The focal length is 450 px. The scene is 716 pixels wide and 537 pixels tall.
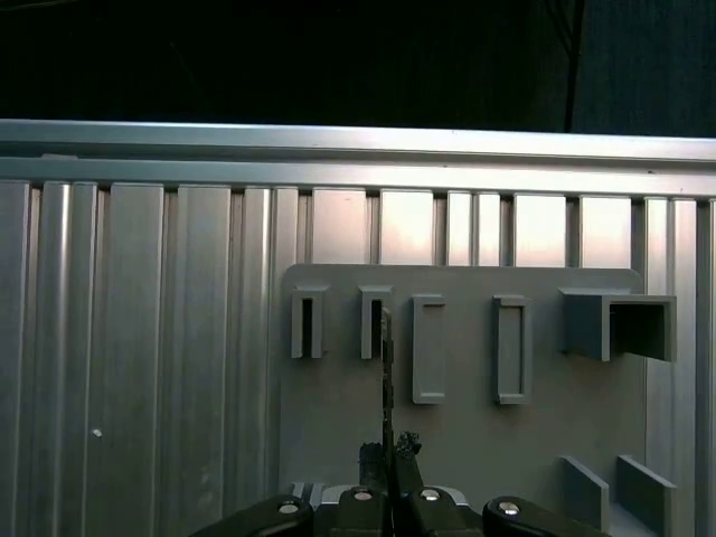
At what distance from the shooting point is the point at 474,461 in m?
0.251

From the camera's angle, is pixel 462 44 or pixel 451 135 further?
pixel 462 44

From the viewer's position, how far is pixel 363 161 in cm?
26.3

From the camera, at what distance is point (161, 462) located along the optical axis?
0.254m

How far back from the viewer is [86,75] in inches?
42.59

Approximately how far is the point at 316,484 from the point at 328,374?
0.206ft

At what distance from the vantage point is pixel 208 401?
0.835 ft

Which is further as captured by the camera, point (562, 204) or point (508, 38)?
point (508, 38)

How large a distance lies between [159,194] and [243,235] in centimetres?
5.5

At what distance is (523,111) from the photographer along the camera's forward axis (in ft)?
3.612

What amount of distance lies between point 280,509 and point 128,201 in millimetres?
218

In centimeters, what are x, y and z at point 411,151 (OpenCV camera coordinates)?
(3.2, -7.2, 25.8)

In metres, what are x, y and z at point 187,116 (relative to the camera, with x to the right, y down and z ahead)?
(-0.415, -0.387, 1.084)

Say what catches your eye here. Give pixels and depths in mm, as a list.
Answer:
- fixture plate (470,449): 251 mm
- slotted grey holder block (371,321): 234 mm
- ribbed aluminium table (135,337): 255 mm

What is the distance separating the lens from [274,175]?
0.258 metres

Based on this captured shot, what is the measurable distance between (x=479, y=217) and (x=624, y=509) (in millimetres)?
180

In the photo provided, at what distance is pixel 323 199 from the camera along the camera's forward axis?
0.258 metres

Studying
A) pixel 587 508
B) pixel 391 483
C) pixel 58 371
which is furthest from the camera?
pixel 58 371
